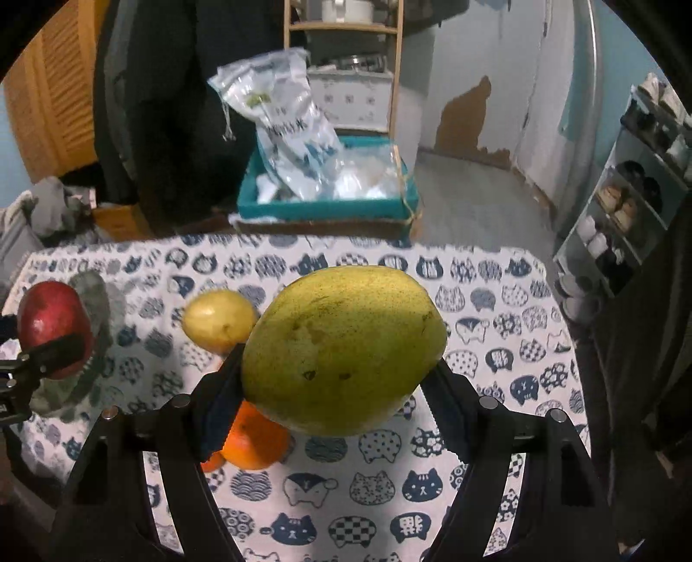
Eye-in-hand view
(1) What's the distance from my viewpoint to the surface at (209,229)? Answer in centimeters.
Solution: Roughly 76.4 centimeters
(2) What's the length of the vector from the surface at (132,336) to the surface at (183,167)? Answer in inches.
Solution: Roughly 18.7 inches
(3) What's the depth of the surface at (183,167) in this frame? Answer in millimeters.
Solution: Roughly 549 millimeters
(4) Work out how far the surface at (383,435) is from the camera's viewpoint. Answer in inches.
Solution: Roughly 9.0 inches
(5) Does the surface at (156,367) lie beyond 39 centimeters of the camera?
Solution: Nope
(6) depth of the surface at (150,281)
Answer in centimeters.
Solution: Roughly 30.8 centimeters
